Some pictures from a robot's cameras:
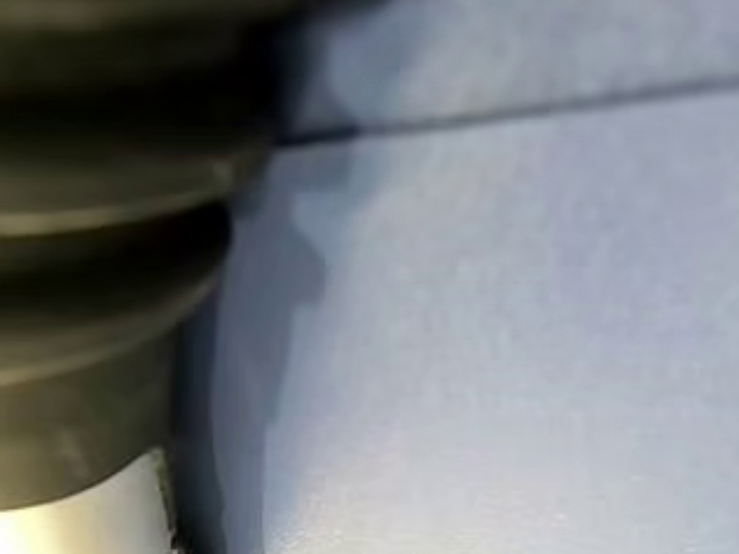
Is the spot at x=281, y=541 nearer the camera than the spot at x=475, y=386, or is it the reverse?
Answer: the spot at x=475, y=386
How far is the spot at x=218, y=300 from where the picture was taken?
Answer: 3.6 inches
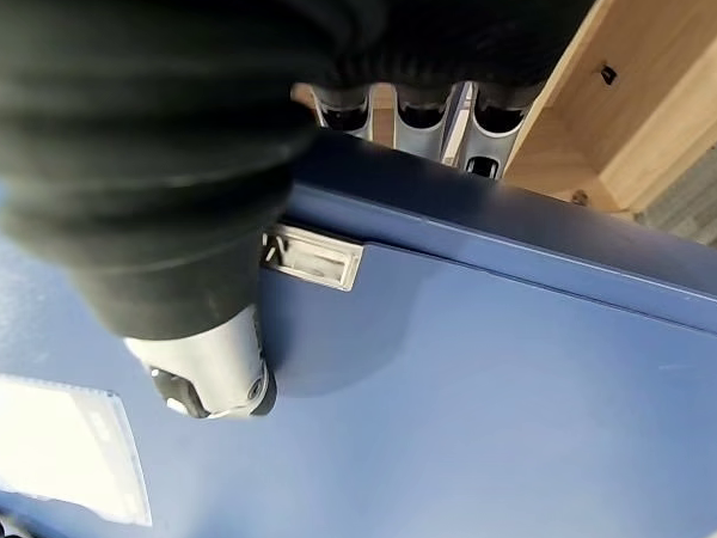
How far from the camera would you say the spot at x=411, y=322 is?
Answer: 4.0 inches
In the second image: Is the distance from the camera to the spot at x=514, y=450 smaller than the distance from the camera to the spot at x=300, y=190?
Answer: no
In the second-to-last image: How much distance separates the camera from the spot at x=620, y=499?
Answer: 2.8 inches
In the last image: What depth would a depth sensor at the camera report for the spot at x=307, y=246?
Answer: 3.5 inches
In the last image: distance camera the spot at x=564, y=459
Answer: 4.8 inches
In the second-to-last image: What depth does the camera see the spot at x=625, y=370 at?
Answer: 2.7 inches
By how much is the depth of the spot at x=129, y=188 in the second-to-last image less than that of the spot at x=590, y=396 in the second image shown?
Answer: 1.7 inches
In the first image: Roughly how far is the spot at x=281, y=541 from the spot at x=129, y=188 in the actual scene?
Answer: 2.4 inches
